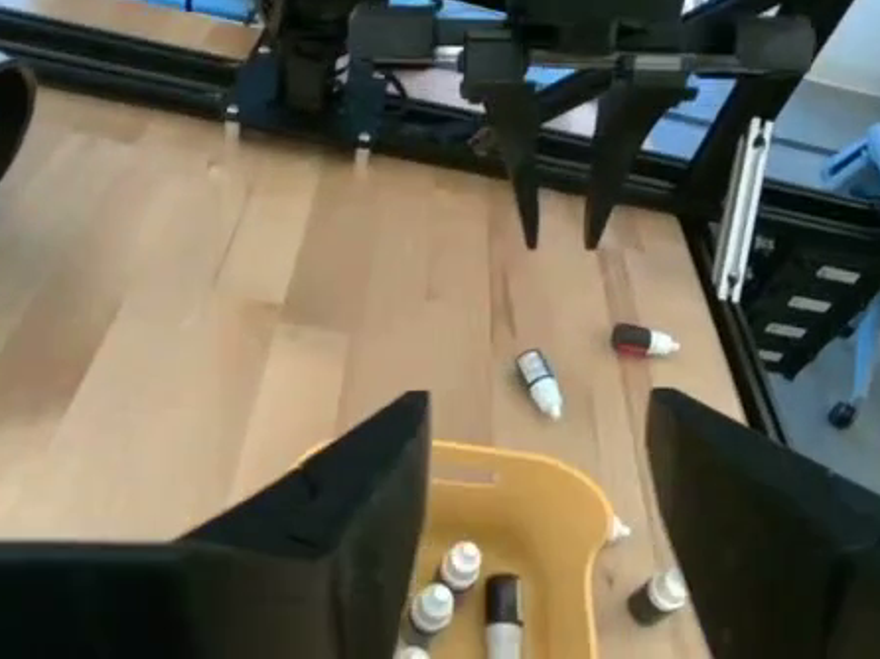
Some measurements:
Please estimate how far the small dark food coloring bottle near (646,602) lies ahead of the gripper tips along its pointing axis. 0.160 m
which direction should the robot hand go, and how much, to face the small dark food coloring bottle near (646,602) straight on 0.080 m to the right / 0.198 m down
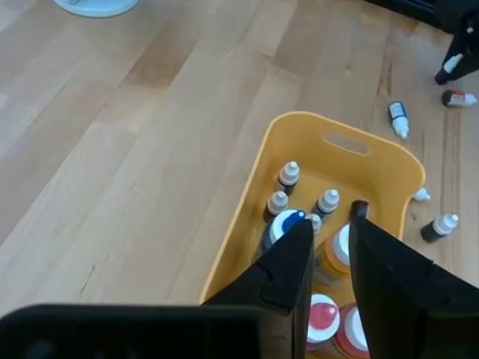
Please estimate how far the white cap near (328,200) lies ahead of the gripper tips along its pointing axis. 0.199 m
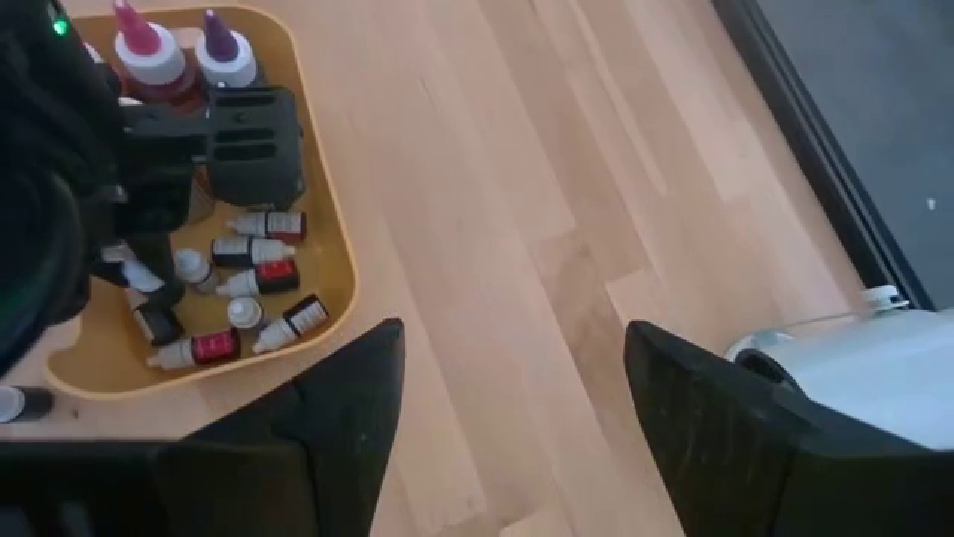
Please estimate how far the bottle near (303,318) lies ahead of the gripper tips along its pointing axis. 0.171 m
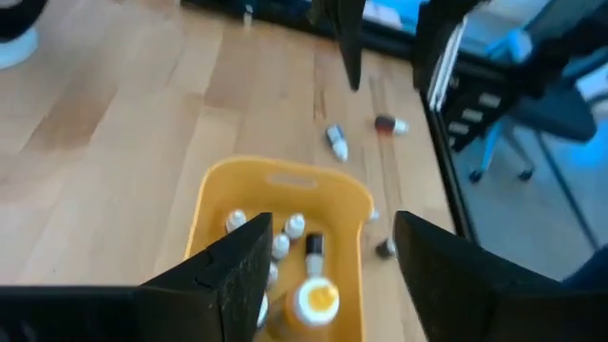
Please estimate how far the orange-capped bottle lies ahead of the gripper tips along its pointing axis. 0.052 m
